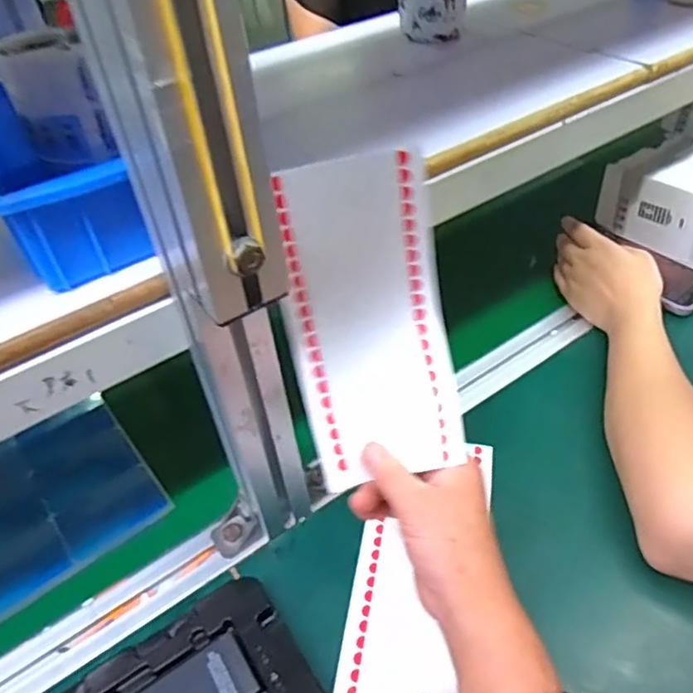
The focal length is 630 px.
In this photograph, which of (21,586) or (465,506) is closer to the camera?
(465,506)

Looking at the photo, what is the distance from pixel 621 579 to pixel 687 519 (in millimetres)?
61

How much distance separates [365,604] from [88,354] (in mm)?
254

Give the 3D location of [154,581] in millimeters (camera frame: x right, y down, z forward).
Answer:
(-142, 174, 478)

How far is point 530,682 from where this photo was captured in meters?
0.328

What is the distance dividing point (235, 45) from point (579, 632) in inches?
15.79

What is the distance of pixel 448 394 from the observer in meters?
0.405

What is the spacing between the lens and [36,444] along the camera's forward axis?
1.898ft

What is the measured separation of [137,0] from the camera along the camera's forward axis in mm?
205

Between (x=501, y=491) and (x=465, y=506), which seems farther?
(x=501, y=491)

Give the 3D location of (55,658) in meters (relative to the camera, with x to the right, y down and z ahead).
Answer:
(-0.199, 0.213, 0.445)

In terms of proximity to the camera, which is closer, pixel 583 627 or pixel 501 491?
pixel 583 627

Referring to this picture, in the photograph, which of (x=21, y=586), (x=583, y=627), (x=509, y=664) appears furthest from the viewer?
(x=21, y=586)

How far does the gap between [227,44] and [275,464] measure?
11.21 inches

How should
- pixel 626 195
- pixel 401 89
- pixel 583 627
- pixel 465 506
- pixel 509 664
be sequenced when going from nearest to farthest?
pixel 509 664
pixel 465 506
pixel 583 627
pixel 401 89
pixel 626 195

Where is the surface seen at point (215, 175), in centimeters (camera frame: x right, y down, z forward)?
(-5.3, -6.9, 25.3)

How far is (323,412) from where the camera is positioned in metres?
0.409

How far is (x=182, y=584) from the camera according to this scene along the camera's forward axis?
0.473 meters

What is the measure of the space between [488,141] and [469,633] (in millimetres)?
331

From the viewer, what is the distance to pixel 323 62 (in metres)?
0.582

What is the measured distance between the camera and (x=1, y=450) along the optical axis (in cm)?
56.9

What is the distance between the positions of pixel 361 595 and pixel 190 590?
0.126 meters

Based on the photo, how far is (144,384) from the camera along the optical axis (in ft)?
2.262
